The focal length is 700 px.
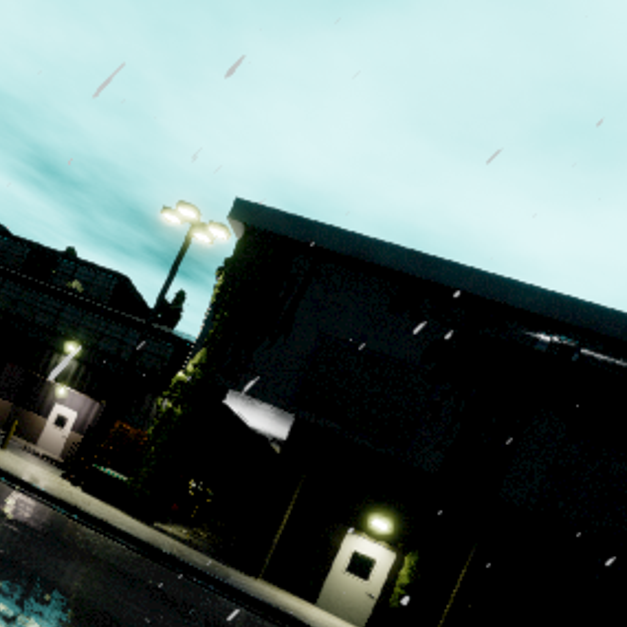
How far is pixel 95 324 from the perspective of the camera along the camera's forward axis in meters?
34.0

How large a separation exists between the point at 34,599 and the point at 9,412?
2974 cm

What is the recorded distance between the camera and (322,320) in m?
22.9

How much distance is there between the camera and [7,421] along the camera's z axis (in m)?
34.8

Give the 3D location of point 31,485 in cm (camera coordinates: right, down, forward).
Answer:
(-735, 446, 1709)

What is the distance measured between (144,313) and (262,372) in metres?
20.5

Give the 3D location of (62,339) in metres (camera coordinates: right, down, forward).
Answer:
(-12.47, 1.28, 33.78)

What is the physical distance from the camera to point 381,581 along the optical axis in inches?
786

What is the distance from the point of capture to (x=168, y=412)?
21810 mm

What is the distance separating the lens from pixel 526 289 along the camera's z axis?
2124cm

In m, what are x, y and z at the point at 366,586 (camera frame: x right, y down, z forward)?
(1.53, 7.91, 19.96)

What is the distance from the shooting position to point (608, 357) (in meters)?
19.9

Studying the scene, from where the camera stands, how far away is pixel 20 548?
1045 cm

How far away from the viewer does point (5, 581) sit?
8180mm
